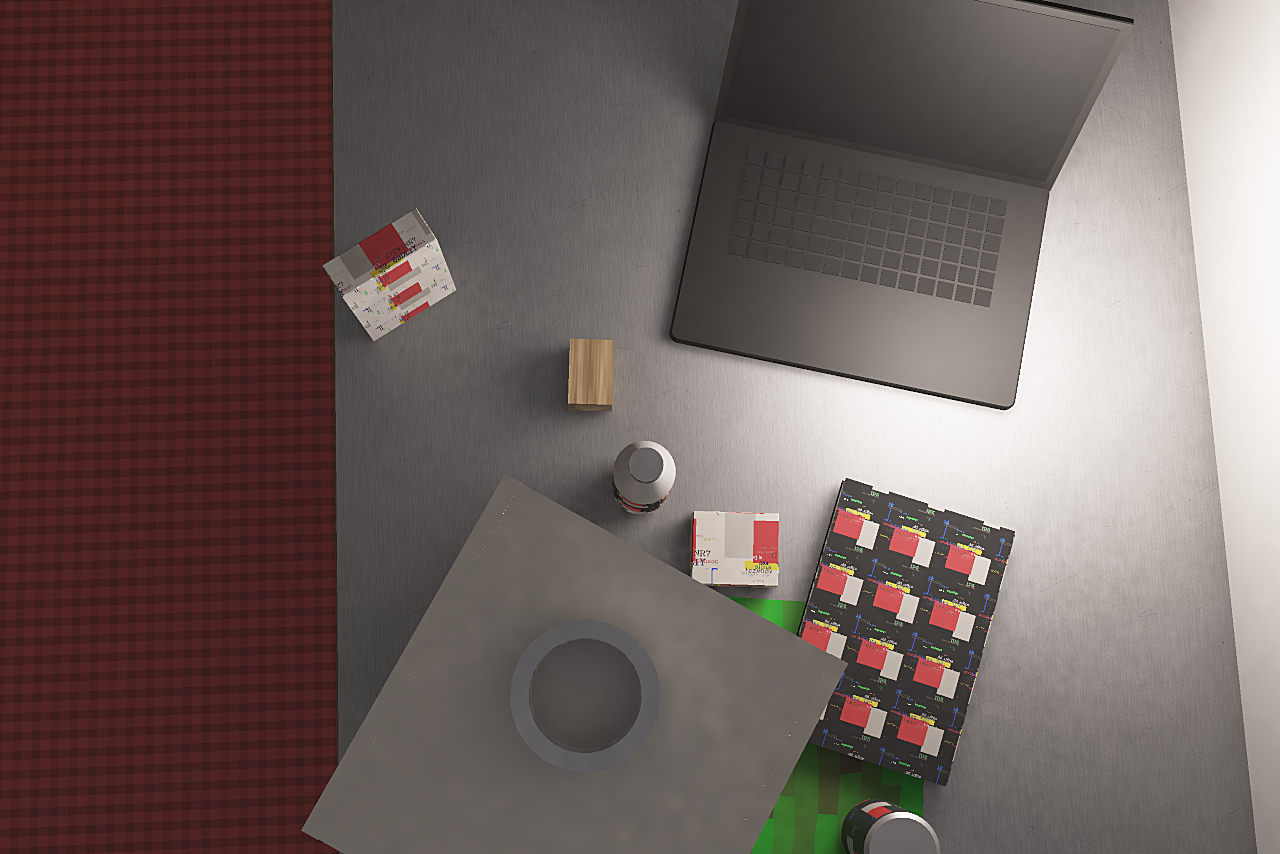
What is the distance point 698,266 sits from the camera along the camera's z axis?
1412 millimetres

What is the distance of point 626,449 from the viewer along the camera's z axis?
1276mm

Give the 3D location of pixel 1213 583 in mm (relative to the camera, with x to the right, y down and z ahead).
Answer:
(556, 152, 1390)

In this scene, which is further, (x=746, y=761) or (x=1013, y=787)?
(x=1013, y=787)

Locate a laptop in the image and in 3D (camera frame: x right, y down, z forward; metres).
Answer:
(888, 185), at (0.248, -0.241, 1.430)

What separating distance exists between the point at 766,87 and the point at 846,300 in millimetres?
221

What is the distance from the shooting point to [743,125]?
4.708ft

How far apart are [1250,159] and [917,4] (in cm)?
34.0

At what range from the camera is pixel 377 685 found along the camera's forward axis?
1352mm

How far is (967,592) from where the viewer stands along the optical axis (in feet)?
4.457

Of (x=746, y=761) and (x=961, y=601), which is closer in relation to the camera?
(x=746, y=761)

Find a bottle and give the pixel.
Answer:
[643, 477]

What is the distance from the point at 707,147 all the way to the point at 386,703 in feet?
2.276

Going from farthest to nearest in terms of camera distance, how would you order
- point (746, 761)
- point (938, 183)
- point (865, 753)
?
point (938, 183) > point (865, 753) > point (746, 761)

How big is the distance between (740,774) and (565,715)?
129mm

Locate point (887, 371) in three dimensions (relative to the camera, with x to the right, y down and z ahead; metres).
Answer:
(0.242, -0.054, 1.401)

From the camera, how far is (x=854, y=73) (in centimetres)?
135.8

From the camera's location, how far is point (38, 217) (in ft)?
7.086

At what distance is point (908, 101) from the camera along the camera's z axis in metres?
1.374
